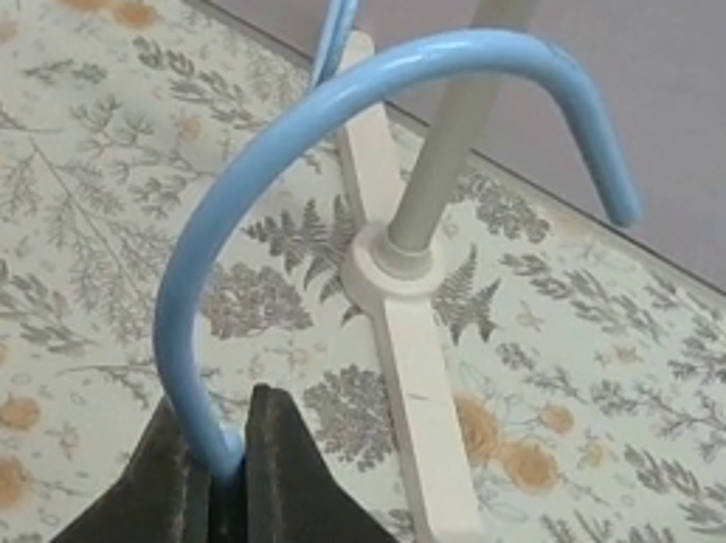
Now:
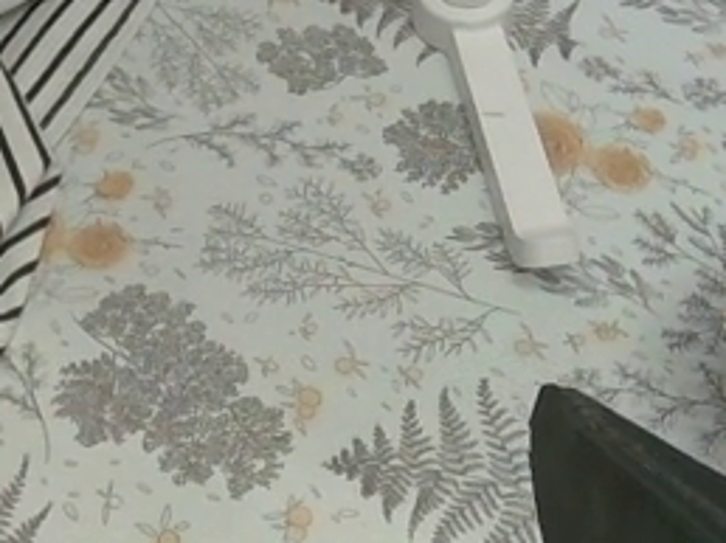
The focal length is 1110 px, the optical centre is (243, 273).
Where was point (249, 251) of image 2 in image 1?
hidden
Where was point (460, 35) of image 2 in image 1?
[390, 305]
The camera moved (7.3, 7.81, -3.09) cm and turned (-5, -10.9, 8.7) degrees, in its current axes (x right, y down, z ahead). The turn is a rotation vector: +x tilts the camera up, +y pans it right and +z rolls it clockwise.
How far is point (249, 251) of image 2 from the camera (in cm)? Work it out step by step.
Match in image 1: hidden, so can't triangulate
Depth by eye ≈ 58.2 cm
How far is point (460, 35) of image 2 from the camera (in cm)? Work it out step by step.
Match in image 1: (390, 305)
Lens distortion: small
With the camera's turn undone = (390, 305) rotated by (5, 10.9, -8.7) degrees = (609, 167)
Disparity in x = 609 - 460 = 149 px
Pixels from centre = 609 - 243 = 366 px
Depth = (focal length * move right - pixels from centre * move ahead) / disparity = (1110 * 7.3 - 366 * (-3.09)) / 149 = (8103 - (-1130.94)) / 149 = 9233.94 / 149 = 62.0 cm
